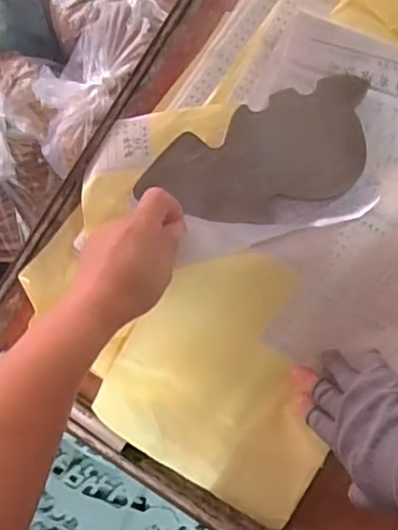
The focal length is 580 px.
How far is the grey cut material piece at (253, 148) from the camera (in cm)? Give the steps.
Opposite edges: (134, 185), (363, 97)
Real size ~ 20.8 cm
Size in the image = sqrt((363 - 134)**2 + (185 - 97)**2) = 245 px
Distance from the camera = focal length * real size / size in the image = 580 * 20.8 / 245 = 49.2 cm
